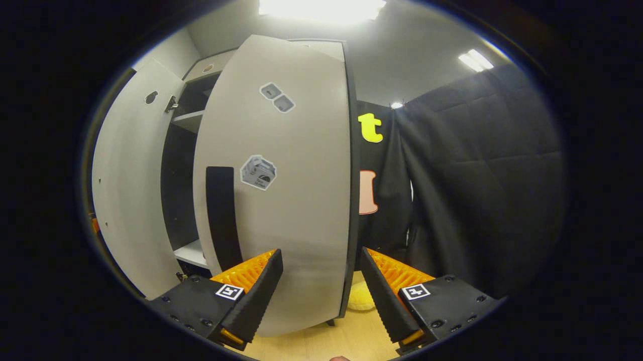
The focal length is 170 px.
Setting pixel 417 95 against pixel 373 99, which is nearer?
pixel 417 95

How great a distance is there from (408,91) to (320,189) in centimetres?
130.9

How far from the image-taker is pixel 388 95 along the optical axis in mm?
1073

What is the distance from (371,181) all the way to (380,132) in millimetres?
432

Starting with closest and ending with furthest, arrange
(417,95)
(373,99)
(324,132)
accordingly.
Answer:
(324,132) → (417,95) → (373,99)

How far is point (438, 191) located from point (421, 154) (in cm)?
30.2

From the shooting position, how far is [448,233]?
61.7cm

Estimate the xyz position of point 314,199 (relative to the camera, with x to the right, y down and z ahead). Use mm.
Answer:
(-13, 28, 264)

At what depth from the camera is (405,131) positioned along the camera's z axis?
1.010 m

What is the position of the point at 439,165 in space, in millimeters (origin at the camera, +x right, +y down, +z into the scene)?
(665, -123, 730)

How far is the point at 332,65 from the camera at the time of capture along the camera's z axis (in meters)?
0.270

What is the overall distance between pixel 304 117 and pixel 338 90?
10.3cm

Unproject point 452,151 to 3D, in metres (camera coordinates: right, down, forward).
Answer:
(0.696, -0.201, 0.626)

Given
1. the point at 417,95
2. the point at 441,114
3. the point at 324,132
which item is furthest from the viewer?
the point at 417,95

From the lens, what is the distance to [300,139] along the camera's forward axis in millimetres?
257

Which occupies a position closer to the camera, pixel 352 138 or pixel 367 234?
pixel 352 138

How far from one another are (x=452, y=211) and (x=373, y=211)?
0.503m

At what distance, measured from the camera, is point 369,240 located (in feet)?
3.148

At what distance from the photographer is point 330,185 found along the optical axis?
10.60 inches

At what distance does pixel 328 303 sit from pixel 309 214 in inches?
10.37

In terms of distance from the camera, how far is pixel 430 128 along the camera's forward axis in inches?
30.48

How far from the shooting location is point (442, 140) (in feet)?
2.273

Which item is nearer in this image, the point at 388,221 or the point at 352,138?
the point at 352,138
